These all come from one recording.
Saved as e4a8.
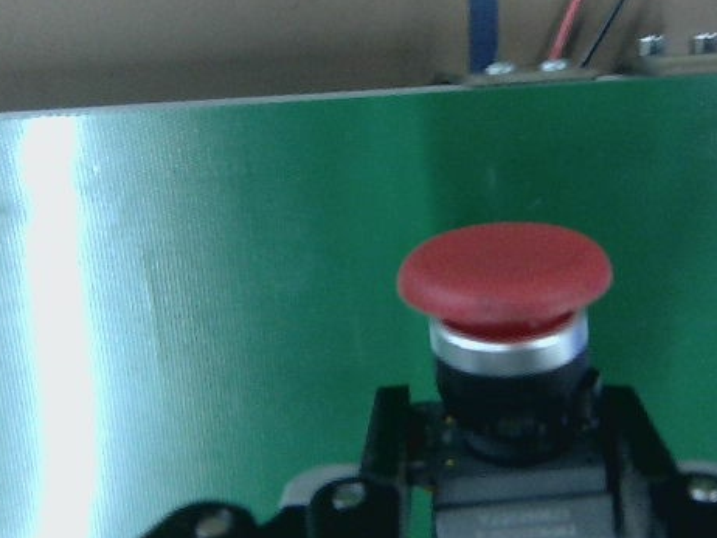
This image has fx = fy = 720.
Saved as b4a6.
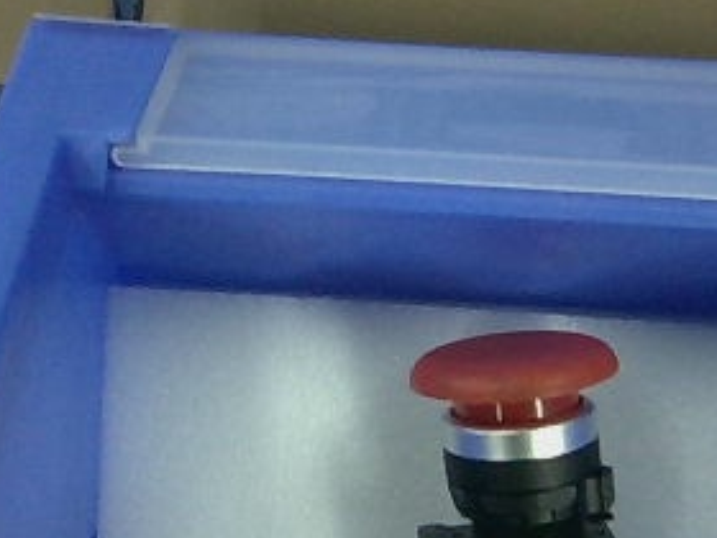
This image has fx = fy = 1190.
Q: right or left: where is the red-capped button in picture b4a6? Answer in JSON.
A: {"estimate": "right"}
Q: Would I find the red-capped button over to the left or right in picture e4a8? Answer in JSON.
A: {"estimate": "right"}
